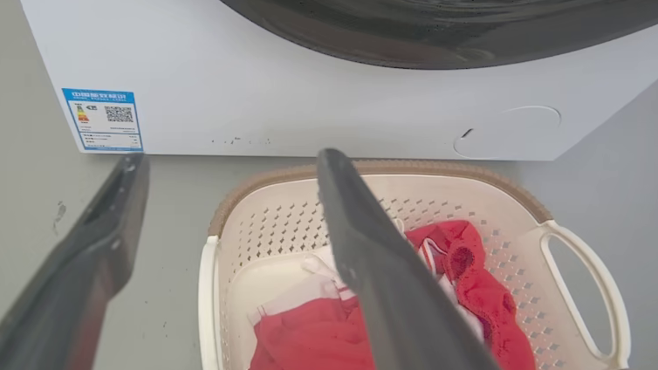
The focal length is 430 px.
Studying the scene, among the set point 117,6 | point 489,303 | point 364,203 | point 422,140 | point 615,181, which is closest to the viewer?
point 364,203

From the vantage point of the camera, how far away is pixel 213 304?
0.29 m

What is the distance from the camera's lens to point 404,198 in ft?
1.46

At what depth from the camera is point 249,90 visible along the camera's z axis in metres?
0.41

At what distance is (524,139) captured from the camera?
57.8cm

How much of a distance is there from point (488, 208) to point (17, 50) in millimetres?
674

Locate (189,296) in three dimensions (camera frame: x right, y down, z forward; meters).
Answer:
(-0.145, 0.117, 0.443)

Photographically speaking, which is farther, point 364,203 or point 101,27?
point 101,27

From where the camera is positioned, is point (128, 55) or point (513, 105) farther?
point (513, 105)

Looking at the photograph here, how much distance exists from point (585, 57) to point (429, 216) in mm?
214

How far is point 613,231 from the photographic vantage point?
0.62 meters

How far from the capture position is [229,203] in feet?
1.13

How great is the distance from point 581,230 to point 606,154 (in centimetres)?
15.3

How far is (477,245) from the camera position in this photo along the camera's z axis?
462 millimetres

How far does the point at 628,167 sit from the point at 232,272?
0.59 m

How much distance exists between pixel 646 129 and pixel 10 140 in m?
0.93

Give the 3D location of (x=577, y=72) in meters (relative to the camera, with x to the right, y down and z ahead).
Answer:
(0.248, -0.115, 0.469)

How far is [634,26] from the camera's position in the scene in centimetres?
34.5

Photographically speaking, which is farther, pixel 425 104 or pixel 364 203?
pixel 425 104

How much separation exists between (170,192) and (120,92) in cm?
15.4

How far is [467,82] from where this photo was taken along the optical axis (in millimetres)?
454

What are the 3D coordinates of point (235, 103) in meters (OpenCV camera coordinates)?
(-0.095, -0.084, 0.427)

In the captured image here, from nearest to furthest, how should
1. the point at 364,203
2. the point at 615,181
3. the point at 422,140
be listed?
the point at 364,203 → the point at 422,140 → the point at 615,181
